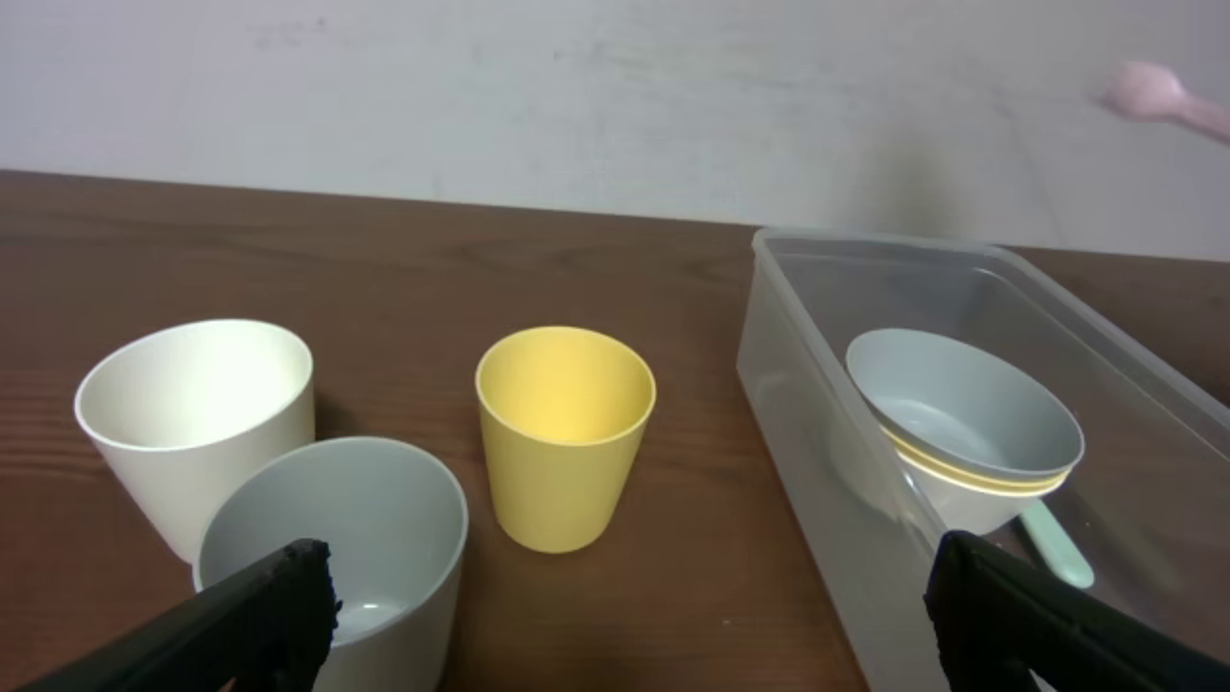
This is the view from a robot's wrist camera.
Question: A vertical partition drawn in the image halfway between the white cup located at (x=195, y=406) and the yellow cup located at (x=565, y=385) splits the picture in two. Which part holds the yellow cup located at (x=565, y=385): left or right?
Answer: Right

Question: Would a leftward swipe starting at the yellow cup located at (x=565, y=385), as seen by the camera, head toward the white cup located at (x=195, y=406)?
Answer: Yes

